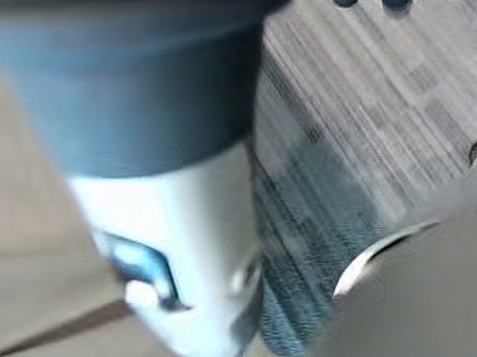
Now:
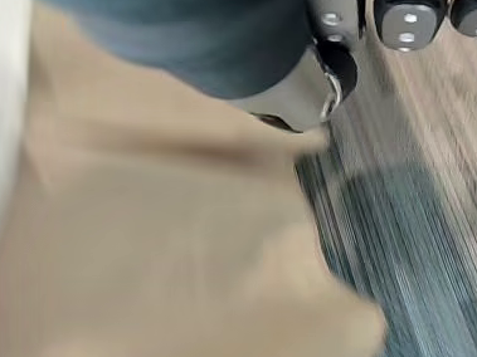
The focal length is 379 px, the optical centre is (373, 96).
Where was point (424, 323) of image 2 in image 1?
hidden
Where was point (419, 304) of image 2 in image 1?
hidden
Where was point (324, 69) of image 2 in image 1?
on the gripper
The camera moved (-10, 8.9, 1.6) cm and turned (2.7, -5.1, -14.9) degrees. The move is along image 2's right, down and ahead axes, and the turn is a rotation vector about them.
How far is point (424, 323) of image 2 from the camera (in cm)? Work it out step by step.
Same point in image 1: hidden, so can't triangulate
Depth by eye ≈ 54.1 cm
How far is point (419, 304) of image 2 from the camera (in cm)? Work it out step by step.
Same point in image 1: hidden, so can't triangulate
Depth by eye ≈ 54.9 cm
